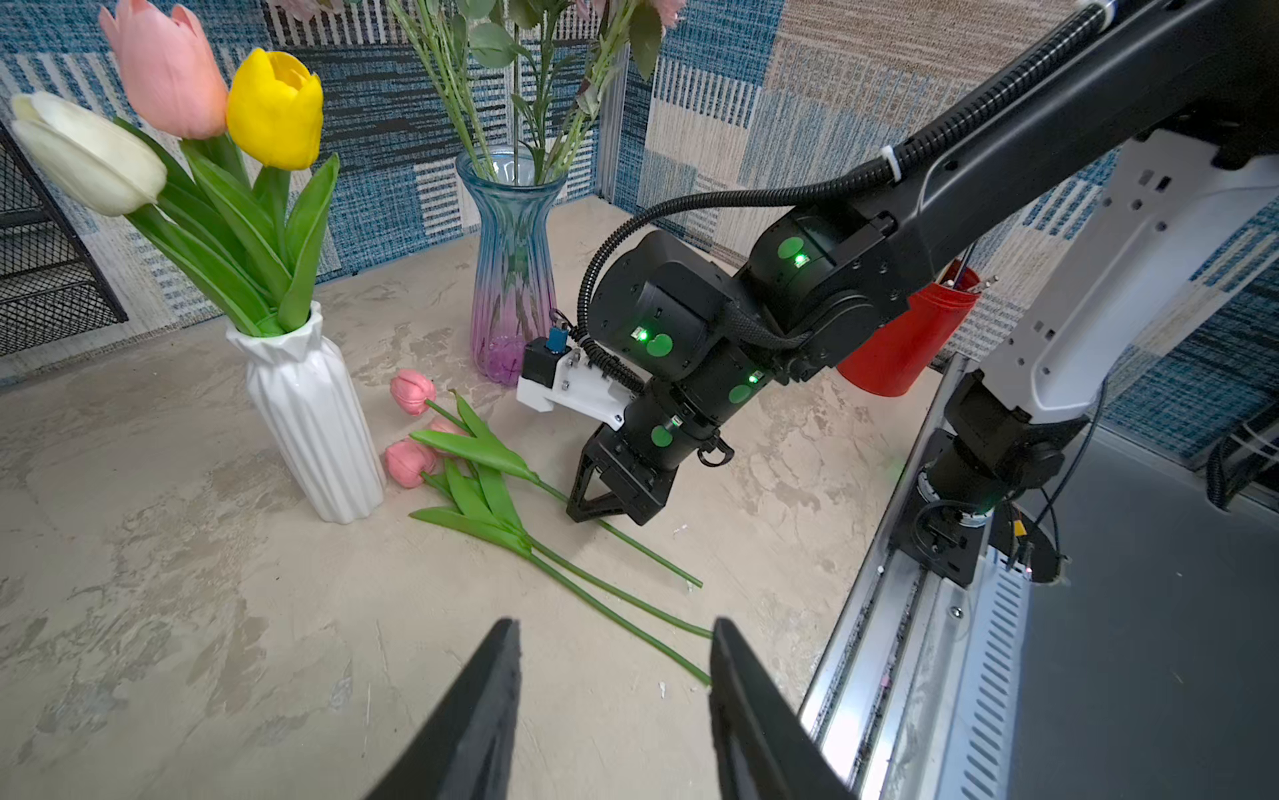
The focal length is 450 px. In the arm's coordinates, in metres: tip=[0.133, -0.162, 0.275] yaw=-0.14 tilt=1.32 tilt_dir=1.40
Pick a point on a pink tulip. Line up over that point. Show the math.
Pink tulip: pixel (175, 87)
Spot straight below the gripper: below the picture
Gap right in the picture ≈ -0.183 m
Gap up in the picture ≈ 0.170 m
Picture right, in the arm's axes = (cos(yaw), sin(yaw)) = (cos(-0.14), sin(-0.14)) = (0.990, -0.140)
Picture up, in the arm's axes = (-sin(yaw), cos(yaw)) = (0.140, 0.990)
Move = gap right × picture right + gap up × picture up = -0.183 × (0.990, -0.140) + 0.170 × (0.140, 0.990) = (-0.157, 0.194) m
New position = tip + move = (0.133, -0.162) + (-0.157, 0.194) = (-0.024, 0.032) m
Length of the move = √((-0.157)² + 0.194²) = 0.250 m
Lined up before the move (within 0.02 m)? 0.250 ≥ 0.02, so no
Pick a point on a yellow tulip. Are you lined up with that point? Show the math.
Yellow tulip: pixel (277, 95)
Spot straight below the gripper: below the picture
Gap right in the picture ≈ -0.146 m
Gap up in the picture ≈ 0.175 m
Picture right, in the arm's axes = (cos(yaw), sin(yaw)) = (cos(-0.14), sin(-0.14)) = (0.990, -0.140)
Picture up, in the arm's axes = (-sin(yaw), cos(yaw)) = (0.140, 0.990)
Move = gap right × picture right + gap up × picture up = -0.146 × (0.990, -0.140) + 0.175 × (0.140, 0.990) = (-0.120, 0.194) m
New position = tip + move = (0.133, -0.162) + (-0.120, 0.194) = (0.013, 0.032) m
Length of the move = √((-0.120)² + 0.194²) = 0.228 m
Lined up (within 0.02 m)? 0.228 ≥ 0.02, so no
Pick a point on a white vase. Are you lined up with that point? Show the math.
White vase: pixel (300, 379)
Spot straight below the gripper: below the picture
Gap right in the picture ≈ -0.193 m
Gap up in the picture ≈ 0.182 m
Picture right, in the arm's axes = (cos(yaw), sin(yaw)) = (cos(-0.14), sin(-0.14)) = (0.990, -0.140)
Picture up, in the arm's axes = (-sin(yaw), cos(yaw)) = (0.140, 0.990)
Move = gap right × picture right + gap up × picture up = -0.193 × (0.990, -0.140) + 0.182 × (0.140, 0.990) = (-0.166, 0.207) m
New position = tip + move = (0.133, -0.162) + (-0.166, 0.207) = (-0.033, 0.045) m
Length of the move = √((-0.166)² + 0.207²) = 0.265 m
Lined up (within 0.02 m)? 0.265 ≥ 0.02, so no
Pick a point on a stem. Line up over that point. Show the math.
Stem: pixel (530, 557)
Spot straight below the gripper: below the picture
Gap right in the picture ≈ -0.048 m
Gap up in the picture ≈ 0.158 m
Picture right, in the arm's axes = (cos(yaw), sin(yaw)) = (cos(-0.14), sin(-0.14)) = (0.990, -0.140)
Picture up, in the arm's axes = (-sin(yaw), cos(yaw)) = (0.140, 0.990)
Move = gap right × picture right + gap up × picture up = -0.048 × (0.990, -0.140) + 0.158 × (0.140, 0.990) = (-0.025, 0.163) m
New position = tip + move = (0.133, -0.162) + (-0.025, 0.163) = (0.108, 0.001) m
Length of the move = √((-0.025)² + 0.163²) = 0.165 m
Lined up before the move (within 0.02 m)? 0.165 ≥ 0.02, so no
